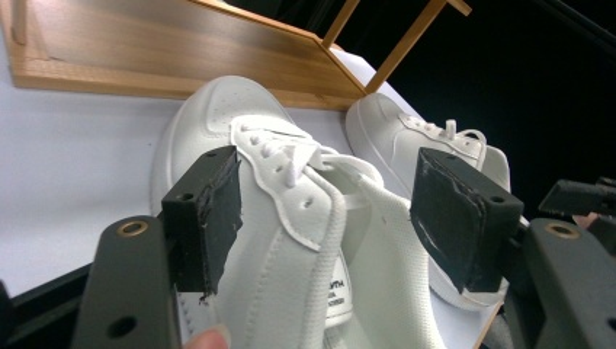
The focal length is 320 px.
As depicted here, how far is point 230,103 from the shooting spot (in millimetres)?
215

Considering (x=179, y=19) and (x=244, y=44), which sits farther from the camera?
(x=244, y=44)

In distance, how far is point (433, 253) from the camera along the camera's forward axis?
9.6 centimetres

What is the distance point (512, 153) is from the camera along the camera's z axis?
1142 mm

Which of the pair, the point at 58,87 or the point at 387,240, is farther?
the point at 58,87

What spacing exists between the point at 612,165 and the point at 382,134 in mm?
1058

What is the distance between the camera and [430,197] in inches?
3.74

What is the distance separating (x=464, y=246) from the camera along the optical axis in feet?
0.26

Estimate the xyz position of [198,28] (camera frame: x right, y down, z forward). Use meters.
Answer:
(-0.135, -0.179, 0.385)

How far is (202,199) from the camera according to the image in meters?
0.07

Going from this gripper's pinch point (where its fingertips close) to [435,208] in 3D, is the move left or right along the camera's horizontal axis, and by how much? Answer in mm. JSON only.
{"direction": "right", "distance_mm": 33}

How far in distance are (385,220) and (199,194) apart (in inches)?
3.74

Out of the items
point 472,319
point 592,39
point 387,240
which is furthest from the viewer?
point 592,39

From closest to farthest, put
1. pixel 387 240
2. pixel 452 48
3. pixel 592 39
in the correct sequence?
1. pixel 387 240
2. pixel 592 39
3. pixel 452 48

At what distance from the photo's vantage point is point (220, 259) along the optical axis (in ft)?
0.28

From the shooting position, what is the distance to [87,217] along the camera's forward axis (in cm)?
17.2

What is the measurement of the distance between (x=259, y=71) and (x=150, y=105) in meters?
0.17

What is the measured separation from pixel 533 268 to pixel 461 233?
2.1cm

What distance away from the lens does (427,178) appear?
0.10 meters

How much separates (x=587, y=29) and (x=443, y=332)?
120.2 centimetres

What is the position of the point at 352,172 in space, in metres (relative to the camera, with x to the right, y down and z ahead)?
(0.024, -0.001, 0.169)

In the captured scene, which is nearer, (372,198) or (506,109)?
(372,198)

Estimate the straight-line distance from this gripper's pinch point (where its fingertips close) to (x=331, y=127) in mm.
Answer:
302

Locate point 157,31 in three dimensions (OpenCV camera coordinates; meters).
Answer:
(-0.158, -0.151, 0.329)

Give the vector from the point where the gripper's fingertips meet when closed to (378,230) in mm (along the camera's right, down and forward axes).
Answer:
(28, 31, 41)

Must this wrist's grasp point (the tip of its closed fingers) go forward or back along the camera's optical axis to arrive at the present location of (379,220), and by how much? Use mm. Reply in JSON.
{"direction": "forward", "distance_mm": 41}

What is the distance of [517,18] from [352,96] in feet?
3.22
